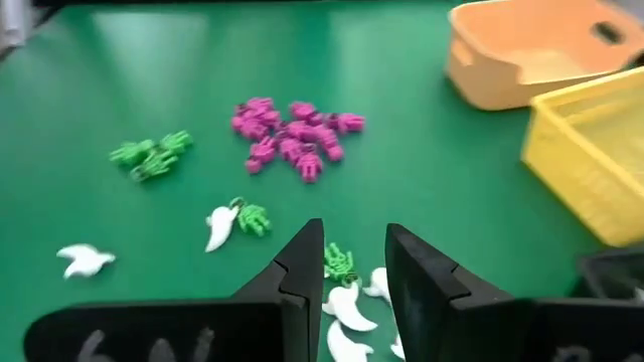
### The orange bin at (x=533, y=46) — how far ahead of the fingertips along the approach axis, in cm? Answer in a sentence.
The orange bin at (x=533, y=46) lies ahead of the gripper tips, along the gripper axis, by 28.9 centimetres.

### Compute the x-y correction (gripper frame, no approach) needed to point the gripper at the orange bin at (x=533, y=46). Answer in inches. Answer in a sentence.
The alignment correction needed for the orange bin at (x=533, y=46) in the gripper's own frame is 8.6 inches right and 2.7 inches up.

